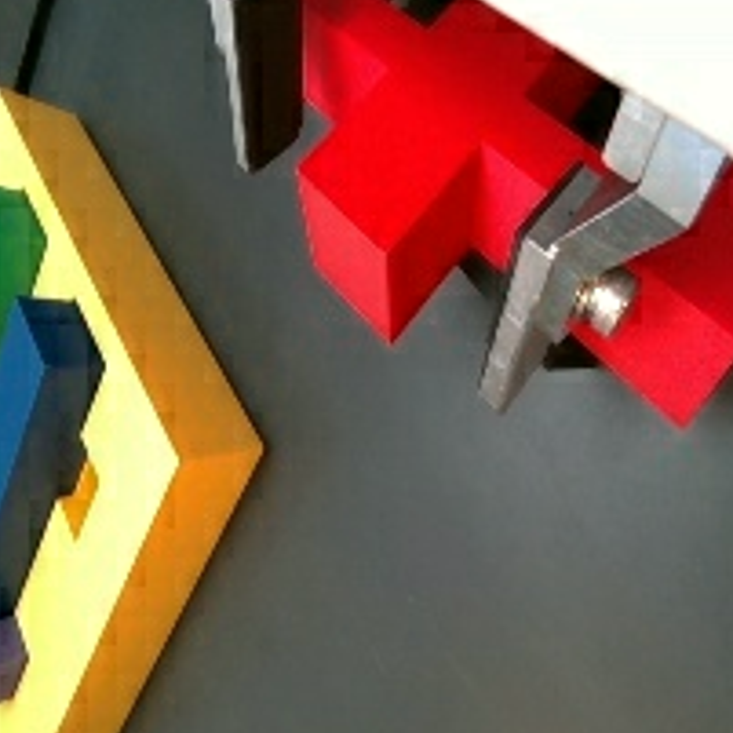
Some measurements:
the surface at (421, 581) depth from viewpoint ... 9 inches
Euclidean the surface at (519, 669)–the surface at (92, 381) ... 8 inches
3D dist the surface at (337, 63) to the surface at (421, 581) ... 6 inches
camera depth of the surface at (176, 45) ... 12 inches
lens-to-surface at (92, 381) distance ... 10 inches
distance from the surface at (176, 45) to the surface at (304, 526) ... 8 inches
camera depth of the surface at (519, 669) ... 8 inches
deeper object, the surface at (475, 96) vs the surface at (337, 63) ... the surface at (337, 63)
